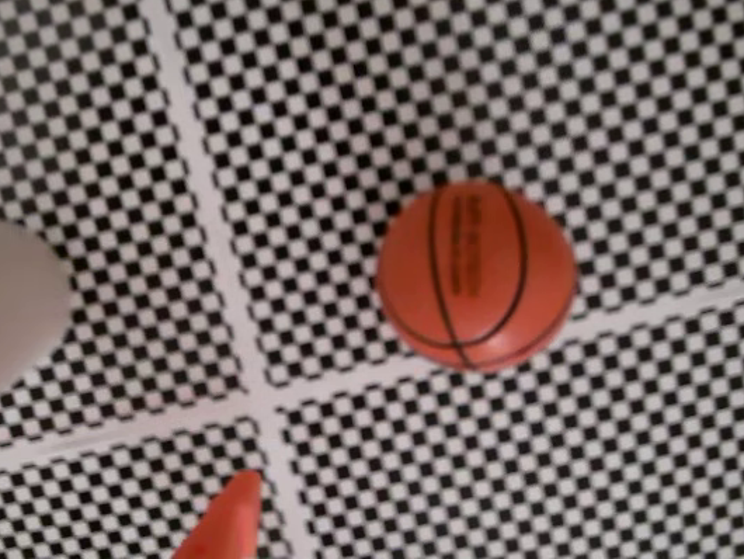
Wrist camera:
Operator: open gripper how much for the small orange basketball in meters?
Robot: 0.056 m
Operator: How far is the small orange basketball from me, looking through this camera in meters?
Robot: 0.139 m
